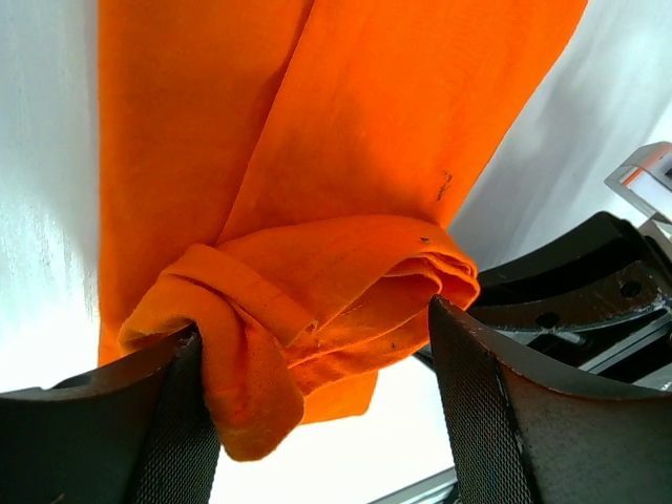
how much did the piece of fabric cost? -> i can't tell what the fabric cost from a photo.
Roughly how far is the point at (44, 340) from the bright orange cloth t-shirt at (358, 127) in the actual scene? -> Around 13.5cm
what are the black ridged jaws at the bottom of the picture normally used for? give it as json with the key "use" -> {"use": "gripping and holding objects"}
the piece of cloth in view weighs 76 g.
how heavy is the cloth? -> the cloth weighs 76 g.
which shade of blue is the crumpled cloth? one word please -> orange
